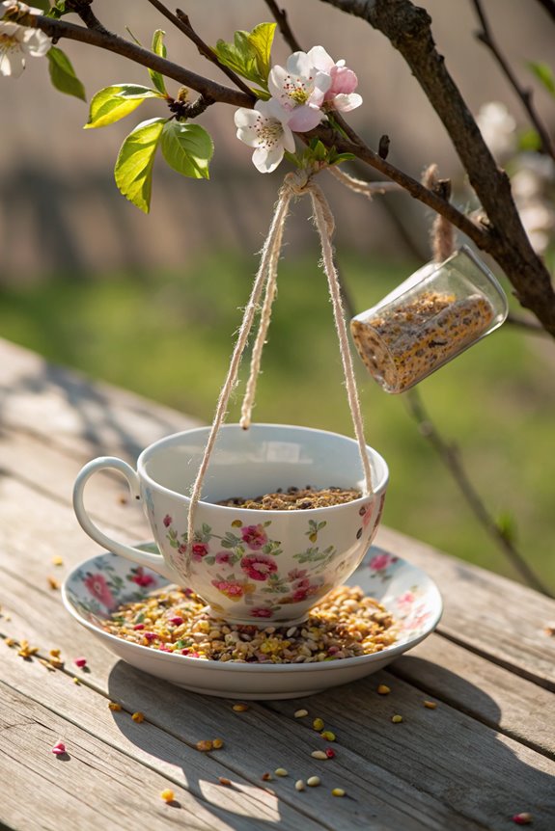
Tell me how long the white ceramic saucer is, end to end. In centimetres, please. Answer in a sentence. The span of the white ceramic saucer along its longest direction is 14.7 centimeters.
What would a ruler say the floral teacup at x=250, y=537 is, lengthwise? In centimetres, please. Answer in a sentence. Physically, the floral teacup at x=250, y=537 is about 11.7 centimeters in length.
So how far away from us is the white ceramic saucer in this picture? In centimetres, please. Answer in a sentence. Measured from the camera, the white ceramic saucer is 60.9 centimeters away.
How far is the floral teacup at x=250, y=537 from me, looking through this camera? In centimetres, please. Answer in a sentence. The estimated depth of the floral teacup at x=250, y=537 from the camera is 61.0 centimeters.
